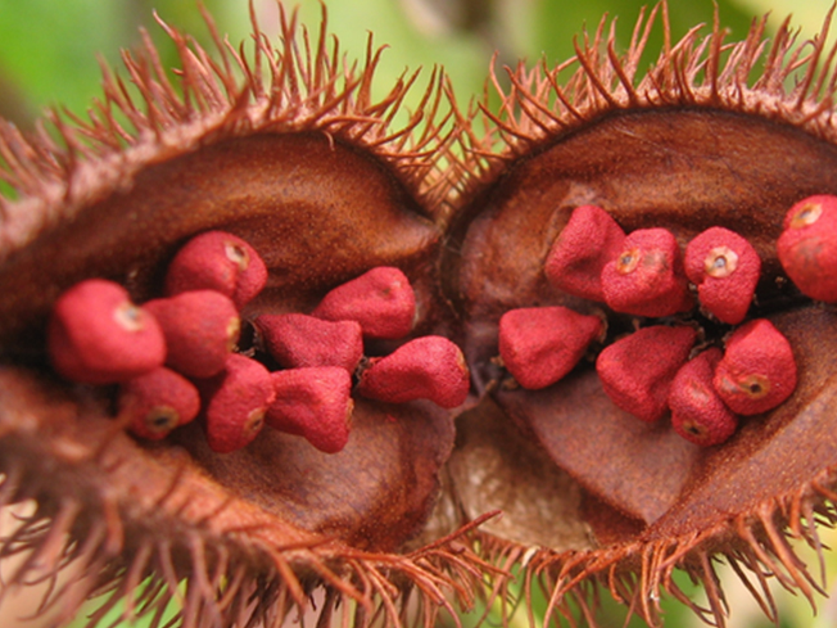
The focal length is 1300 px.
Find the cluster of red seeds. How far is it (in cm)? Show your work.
Pixel: (229, 382)
Opposite edges: (48, 335), (467, 370)
Apparent size = √((467 − 48)² + (370 − 335)²) = 420 px
Actual size ≈ 1.8 cm
Depth = focal length × actual size / apparent size = 1300 × 1.8 / 420 = 5.6 cm
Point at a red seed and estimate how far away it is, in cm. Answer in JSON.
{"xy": [103, 335], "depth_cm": 4.9}
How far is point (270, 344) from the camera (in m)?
0.061
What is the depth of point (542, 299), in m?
0.068
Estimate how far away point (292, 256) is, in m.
0.062
